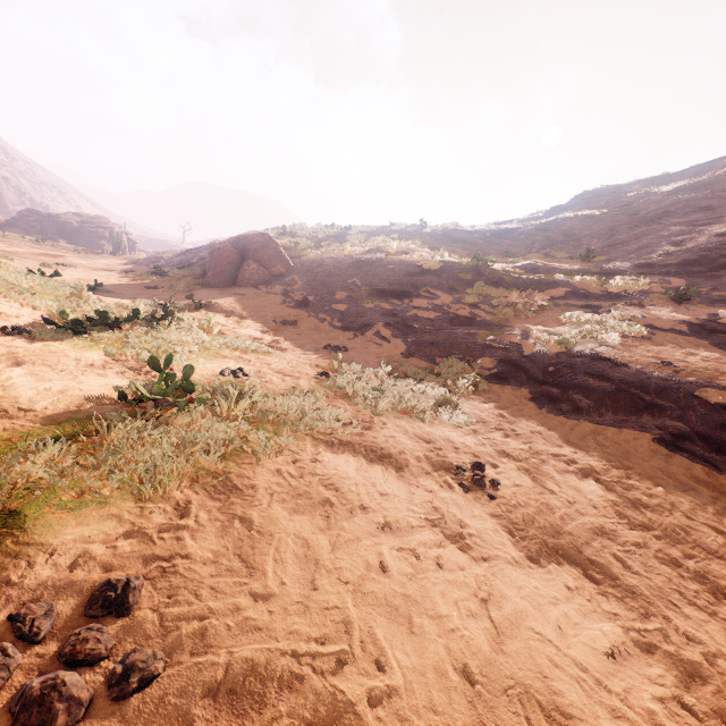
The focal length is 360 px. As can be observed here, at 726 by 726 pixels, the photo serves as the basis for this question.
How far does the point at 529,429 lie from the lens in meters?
5.33

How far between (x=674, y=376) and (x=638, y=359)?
29.2 inches

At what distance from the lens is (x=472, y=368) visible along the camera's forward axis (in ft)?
25.7

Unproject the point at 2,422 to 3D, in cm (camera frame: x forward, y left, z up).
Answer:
(279, 277, -46)

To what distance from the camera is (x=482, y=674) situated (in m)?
1.65

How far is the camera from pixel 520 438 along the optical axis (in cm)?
498

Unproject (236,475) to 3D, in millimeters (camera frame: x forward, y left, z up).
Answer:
(2809, 979, -873)

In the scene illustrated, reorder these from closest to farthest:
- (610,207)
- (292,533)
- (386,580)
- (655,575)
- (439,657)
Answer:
(439,657)
(386,580)
(292,533)
(655,575)
(610,207)

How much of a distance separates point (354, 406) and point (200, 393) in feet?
6.65

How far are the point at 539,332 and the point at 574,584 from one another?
6.99 meters

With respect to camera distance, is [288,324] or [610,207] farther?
[610,207]

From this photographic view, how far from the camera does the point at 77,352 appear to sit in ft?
16.2

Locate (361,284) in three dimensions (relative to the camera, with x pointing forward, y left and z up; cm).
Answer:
(1369, 6, 297)

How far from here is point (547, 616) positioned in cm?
209

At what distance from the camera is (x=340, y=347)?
8.95 meters

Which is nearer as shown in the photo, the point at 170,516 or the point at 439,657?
the point at 439,657

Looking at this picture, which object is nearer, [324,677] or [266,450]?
[324,677]

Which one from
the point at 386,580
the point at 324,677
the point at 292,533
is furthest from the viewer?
the point at 292,533

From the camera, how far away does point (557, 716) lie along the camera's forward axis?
5.09 ft

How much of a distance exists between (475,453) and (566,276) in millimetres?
11032

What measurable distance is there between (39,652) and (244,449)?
1.92 metres

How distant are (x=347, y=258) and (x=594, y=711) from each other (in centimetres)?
1633

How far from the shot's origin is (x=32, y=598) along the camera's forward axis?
5.06 feet
